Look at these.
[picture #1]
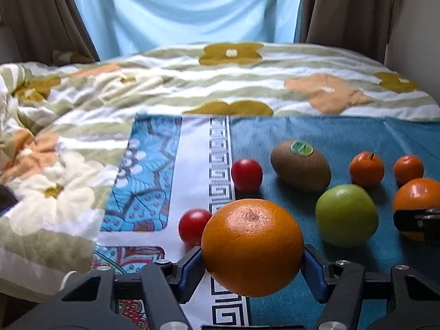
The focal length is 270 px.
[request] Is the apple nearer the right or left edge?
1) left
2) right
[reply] 2) right
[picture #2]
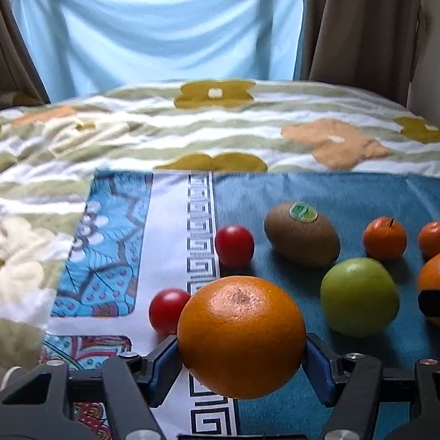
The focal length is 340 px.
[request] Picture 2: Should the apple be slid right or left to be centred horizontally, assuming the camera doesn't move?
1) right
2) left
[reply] 2) left
